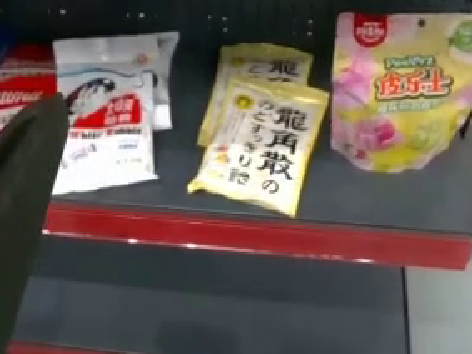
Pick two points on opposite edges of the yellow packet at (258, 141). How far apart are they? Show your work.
True span: about 11.6 cm
Endpoints: (217, 129), (308, 156)
Span in pixels = sqrt((308 - 217)^2 + (156 - 129)^2) = 95 px
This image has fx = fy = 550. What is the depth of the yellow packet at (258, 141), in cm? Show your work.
Depth = focal length * true span / span in pixels = 550 * 11.6 / 95 = 67.2 cm
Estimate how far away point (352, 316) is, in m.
0.988
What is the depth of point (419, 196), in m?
0.650
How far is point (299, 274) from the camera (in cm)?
103.1
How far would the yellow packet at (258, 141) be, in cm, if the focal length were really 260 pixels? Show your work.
Depth = focal length * true span / span in pixels = 260 * 11.6 / 95 = 31.7 cm
